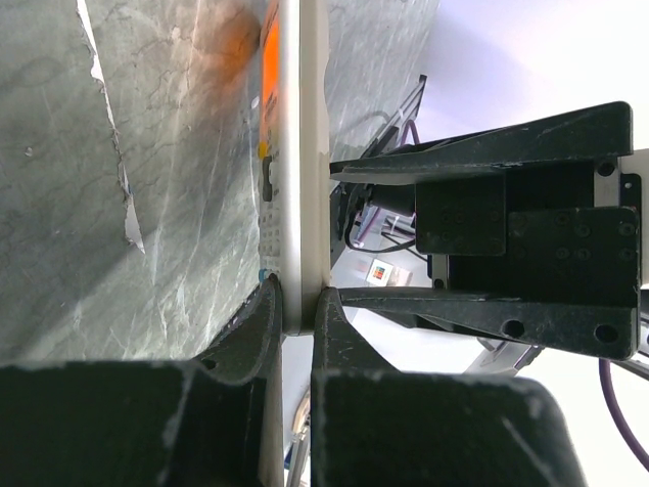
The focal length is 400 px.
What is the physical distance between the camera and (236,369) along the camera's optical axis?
73 millimetres

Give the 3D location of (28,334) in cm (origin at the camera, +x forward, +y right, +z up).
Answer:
(11.8, -8.9, -2.7)

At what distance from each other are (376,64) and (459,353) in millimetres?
1018

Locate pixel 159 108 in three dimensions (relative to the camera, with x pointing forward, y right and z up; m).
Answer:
(0.136, -0.056, 0.046)

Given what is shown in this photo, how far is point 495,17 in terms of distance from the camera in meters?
0.590

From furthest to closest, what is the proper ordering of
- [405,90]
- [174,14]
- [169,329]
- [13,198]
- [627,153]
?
[405,90] → [169,329] → [627,153] → [174,14] → [13,198]

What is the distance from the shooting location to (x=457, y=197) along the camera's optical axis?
0.202 m

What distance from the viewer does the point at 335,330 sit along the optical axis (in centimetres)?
9.7

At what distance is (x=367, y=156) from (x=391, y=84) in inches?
3.49

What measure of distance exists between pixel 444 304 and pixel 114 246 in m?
0.128

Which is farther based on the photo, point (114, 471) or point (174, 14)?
point (174, 14)

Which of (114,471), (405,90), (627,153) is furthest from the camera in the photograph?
(405,90)

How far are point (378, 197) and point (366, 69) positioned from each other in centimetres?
17.1

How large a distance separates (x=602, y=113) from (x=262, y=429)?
0.554 ft

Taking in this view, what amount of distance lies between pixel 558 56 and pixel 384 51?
0.362 m

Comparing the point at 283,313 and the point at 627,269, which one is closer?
the point at 283,313

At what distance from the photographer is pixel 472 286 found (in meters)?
0.214

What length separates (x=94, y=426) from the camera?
0.102 feet

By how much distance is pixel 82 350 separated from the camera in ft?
0.466

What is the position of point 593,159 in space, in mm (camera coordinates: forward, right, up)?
(156, 106, 33)

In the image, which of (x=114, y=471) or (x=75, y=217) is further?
(x=75, y=217)

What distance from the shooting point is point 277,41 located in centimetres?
13.1

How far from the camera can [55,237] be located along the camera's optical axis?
0.116m
